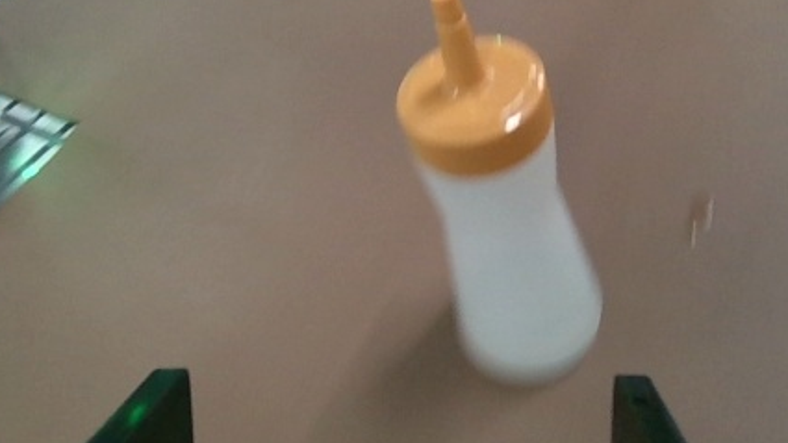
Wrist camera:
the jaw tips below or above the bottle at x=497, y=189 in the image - Below
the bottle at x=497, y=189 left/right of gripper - Right
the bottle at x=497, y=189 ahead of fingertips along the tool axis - 3.4 inches
